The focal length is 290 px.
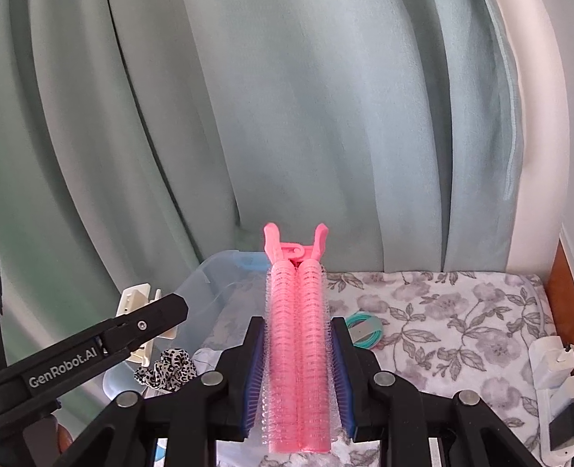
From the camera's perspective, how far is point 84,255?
16.51 inches

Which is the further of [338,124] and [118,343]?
[338,124]

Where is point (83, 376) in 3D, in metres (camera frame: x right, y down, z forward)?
(-0.083, 0.056, 0.081)

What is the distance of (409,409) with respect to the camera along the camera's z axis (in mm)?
57

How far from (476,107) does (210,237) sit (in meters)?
0.512

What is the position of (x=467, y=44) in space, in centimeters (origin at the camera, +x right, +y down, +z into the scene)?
(20.2, -22.0, 22.0)

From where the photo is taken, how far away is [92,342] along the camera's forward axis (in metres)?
0.091

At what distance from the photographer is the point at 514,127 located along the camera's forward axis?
22.4 centimetres

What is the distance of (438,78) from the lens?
287 mm

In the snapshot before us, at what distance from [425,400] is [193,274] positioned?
0.433 m

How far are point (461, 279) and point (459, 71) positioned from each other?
0.354 m

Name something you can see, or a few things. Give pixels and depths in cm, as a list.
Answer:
- pink roller clip (297, 340): 10.7 cm

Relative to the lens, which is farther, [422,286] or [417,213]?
[422,286]

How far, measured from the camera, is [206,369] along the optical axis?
1.151 ft

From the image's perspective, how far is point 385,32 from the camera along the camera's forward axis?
256 millimetres

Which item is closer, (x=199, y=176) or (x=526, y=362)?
(x=526, y=362)

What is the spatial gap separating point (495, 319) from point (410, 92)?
1.166ft

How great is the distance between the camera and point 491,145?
0.296 metres
